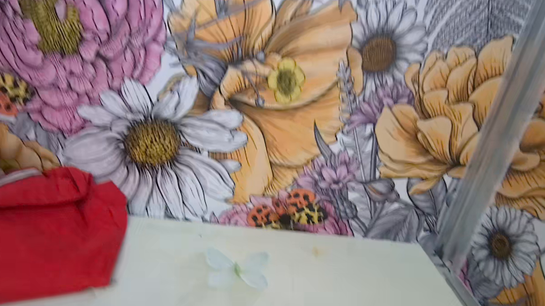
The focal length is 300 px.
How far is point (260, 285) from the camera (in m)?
0.437
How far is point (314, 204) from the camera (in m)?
0.572
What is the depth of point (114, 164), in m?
0.558
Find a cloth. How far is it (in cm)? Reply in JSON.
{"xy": [31, 239], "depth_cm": 41.0}
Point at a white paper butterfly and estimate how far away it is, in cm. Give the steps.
Pixel: (226, 271)
Opposite edges: (211, 268), (262, 270)
Size in the image = √((262 - 211)² + (270 - 268)²) = 51 px
Actual size ≈ 7.8 cm
Depth = focal length × actual size / size in the image = 300 × 7.8 / 51 = 45.9 cm
